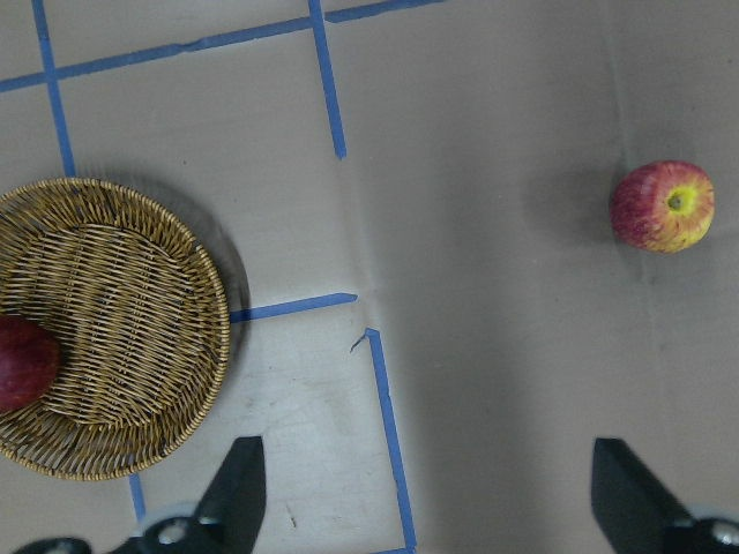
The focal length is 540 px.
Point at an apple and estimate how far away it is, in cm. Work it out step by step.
Pixel: (663, 204)
Edges: (662, 162), (662, 252)
Size in the image = 252 − 162 = 90 px
Real size ≈ 6.8 cm
Depth = focal length × real size / size in the image = 540 × 6.8 / 90 = 40.8 cm
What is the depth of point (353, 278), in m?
0.47
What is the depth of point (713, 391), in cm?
47.1
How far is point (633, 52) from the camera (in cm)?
44.6
